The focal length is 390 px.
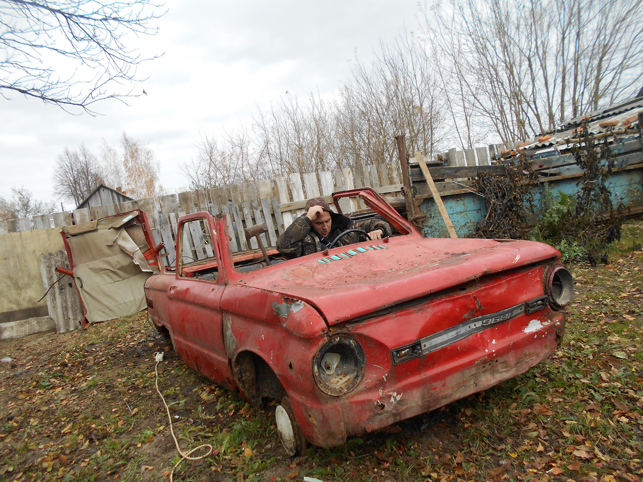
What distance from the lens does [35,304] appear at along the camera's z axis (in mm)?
6875

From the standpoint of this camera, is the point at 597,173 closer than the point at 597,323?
No

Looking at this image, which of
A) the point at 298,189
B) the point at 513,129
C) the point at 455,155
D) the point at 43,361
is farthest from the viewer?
the point at 513,129

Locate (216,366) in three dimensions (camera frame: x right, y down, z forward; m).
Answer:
(-0.76, 0.90, 2.80)

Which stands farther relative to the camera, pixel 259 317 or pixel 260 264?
pixel 260 264

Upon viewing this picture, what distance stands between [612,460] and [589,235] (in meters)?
4.91

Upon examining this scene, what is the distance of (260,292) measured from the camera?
85.7 inches

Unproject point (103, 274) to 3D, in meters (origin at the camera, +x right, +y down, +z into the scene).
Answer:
(-3.86, 0.60, 6.89)

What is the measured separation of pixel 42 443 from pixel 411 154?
12765mm

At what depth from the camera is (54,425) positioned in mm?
3188

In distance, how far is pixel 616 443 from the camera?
1998 millimetres

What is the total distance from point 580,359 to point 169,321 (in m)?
3.48

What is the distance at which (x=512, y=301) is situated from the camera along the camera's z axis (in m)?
2.14

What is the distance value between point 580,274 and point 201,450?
5.04 meters

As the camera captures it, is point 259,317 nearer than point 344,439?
No

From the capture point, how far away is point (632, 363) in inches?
107

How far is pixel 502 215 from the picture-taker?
6.38m

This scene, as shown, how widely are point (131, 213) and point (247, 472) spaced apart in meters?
5.99

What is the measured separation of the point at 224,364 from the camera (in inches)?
103

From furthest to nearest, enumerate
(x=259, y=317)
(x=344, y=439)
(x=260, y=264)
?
(x=260, y=264)
(x=259, y=317)
(x=344, y=439)

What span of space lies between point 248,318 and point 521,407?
1.76 m

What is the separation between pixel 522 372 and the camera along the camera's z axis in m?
2.14

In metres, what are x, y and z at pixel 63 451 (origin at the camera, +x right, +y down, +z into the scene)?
(-1.84, 1.50, 2.78)
